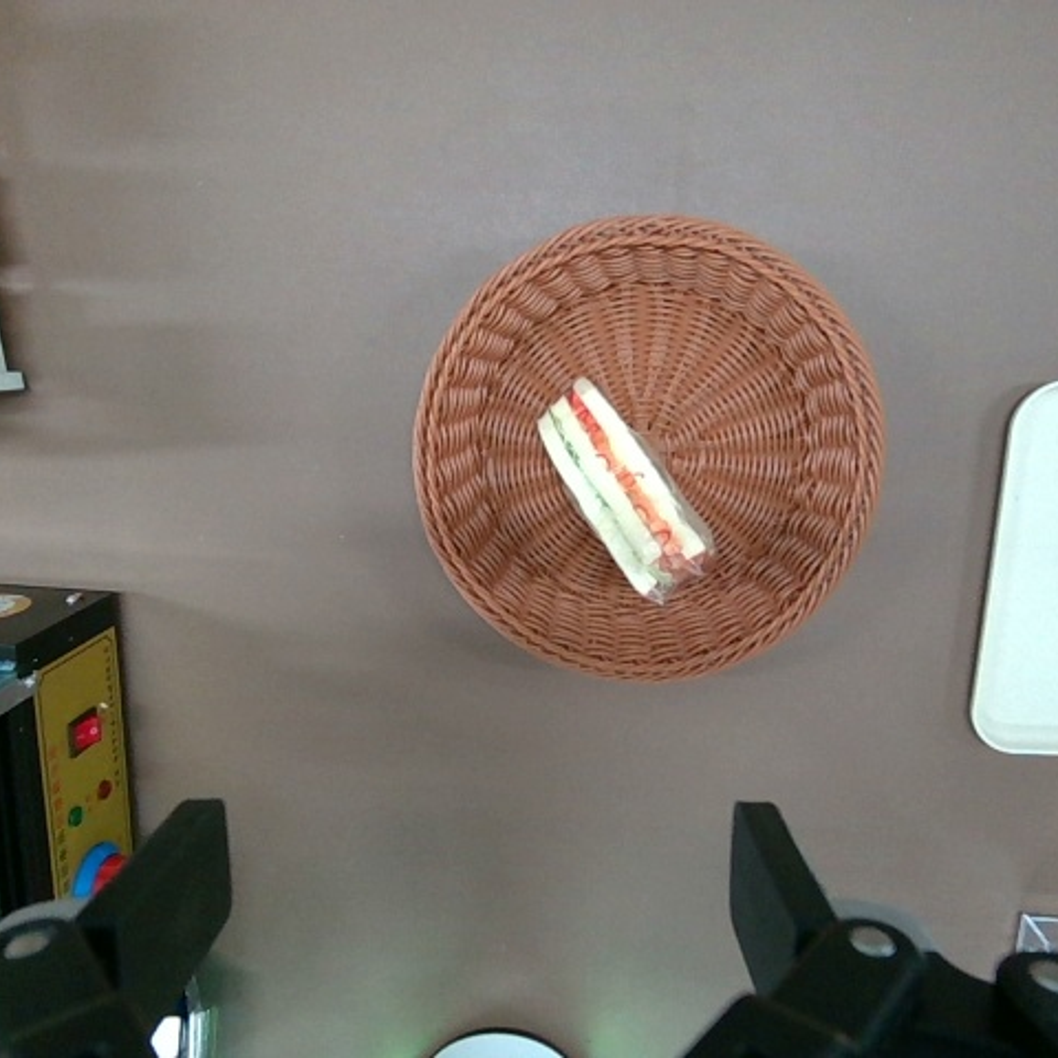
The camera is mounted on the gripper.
- I'd like to know the width of the basket. A rough figure will do.
- My estimate is 0.29 m.
- What is the depth value of the basket? A rough figure will do.
- 0.54 m or so.
